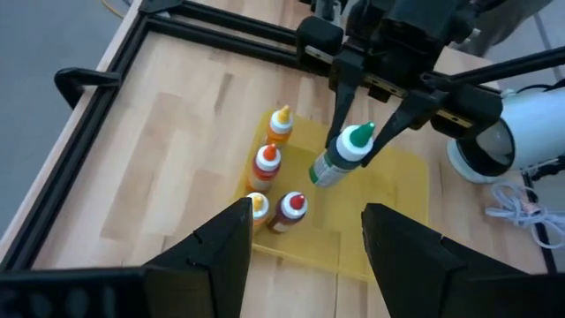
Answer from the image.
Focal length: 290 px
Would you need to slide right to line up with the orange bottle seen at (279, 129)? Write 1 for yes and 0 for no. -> 0
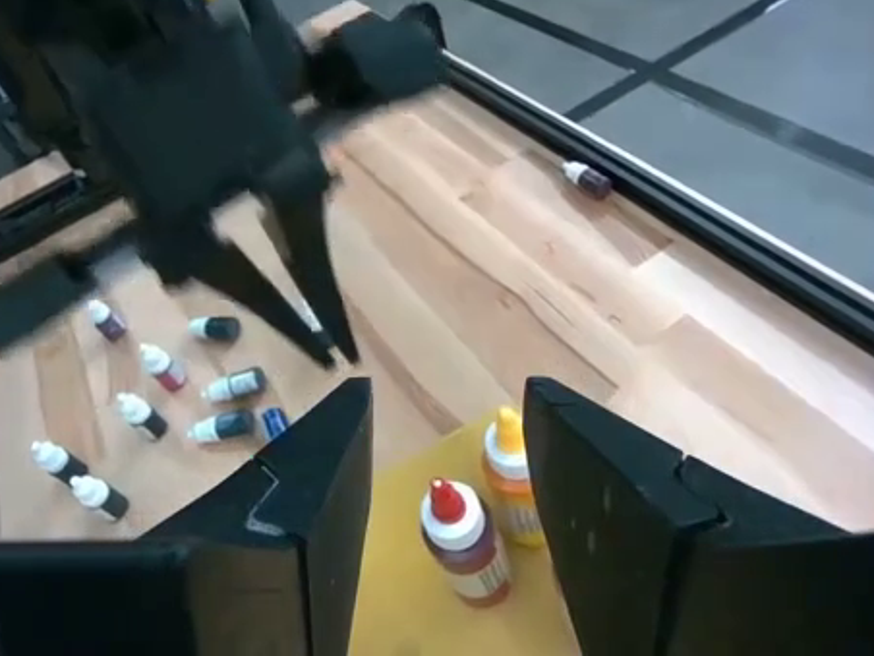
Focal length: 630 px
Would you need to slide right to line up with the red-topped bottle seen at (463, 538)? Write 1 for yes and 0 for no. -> 1
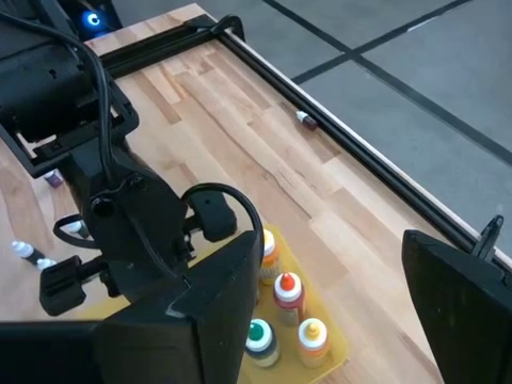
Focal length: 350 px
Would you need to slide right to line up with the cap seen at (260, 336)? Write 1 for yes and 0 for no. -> 0
